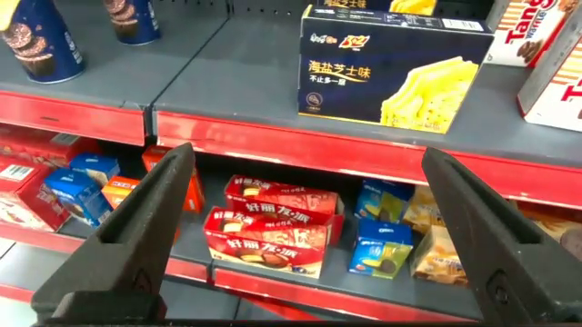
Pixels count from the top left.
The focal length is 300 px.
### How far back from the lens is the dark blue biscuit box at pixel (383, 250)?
18.7 in

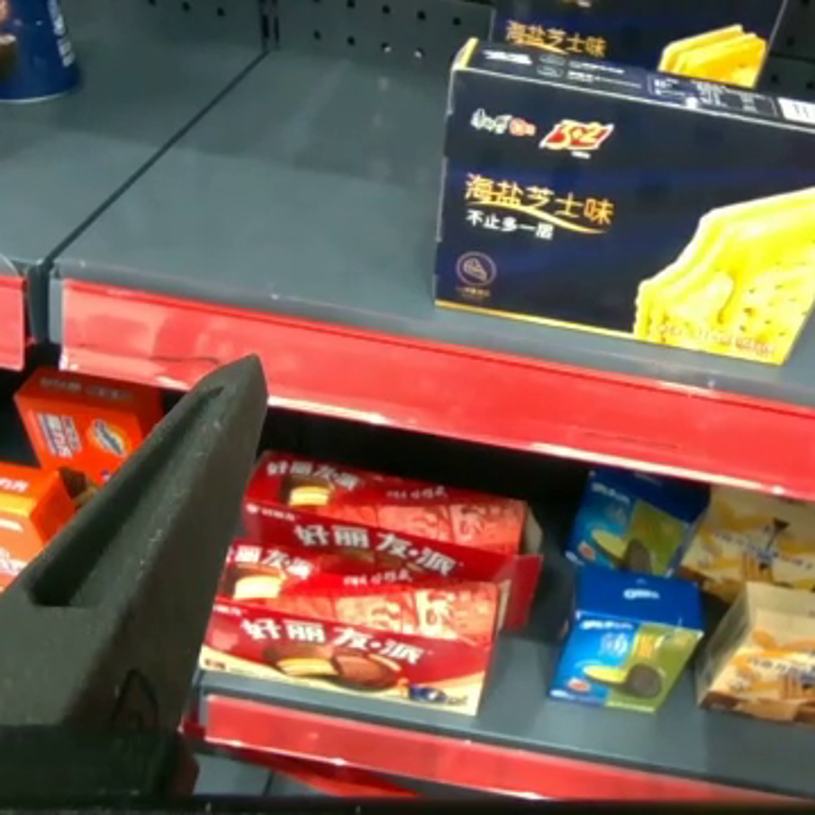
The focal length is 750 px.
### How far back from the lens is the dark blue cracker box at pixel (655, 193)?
9.8 in

